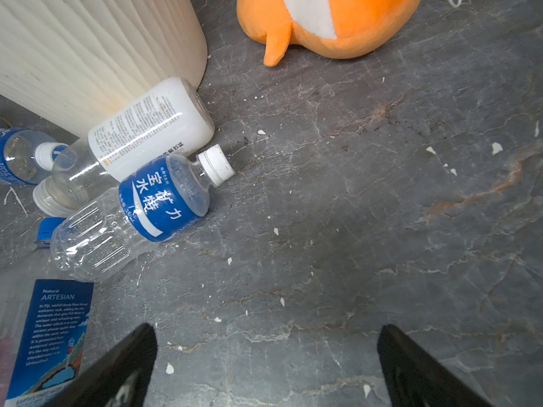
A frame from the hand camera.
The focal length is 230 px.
Operator: Which is the closer of the two, pixel [48, 139] or pixel [65, 354]?
Robot: Pixel [65, 354]
Operator: quick q: pixel [34, 27] farther from cam than pixel [518, 25]? (yes/no)
Robot: No
Operator: I need to know which is nearer the camera, pixel [215, 126] or pixel [298, 280].
Robot: Pixel [298, 280]
Operator: Would pixel [537, 295] be more than 10cm from the camera in this shot? (yes/no)
Robot: Yes
Operator: Estimate, in the real 3D scene, the distance from pixel [518, 25] to pixel [298, 280].
Robot: 30.7cm
Operator: Pixel [34, 27] and pixel [537, 295]: distance?
Robot: 39.1cm
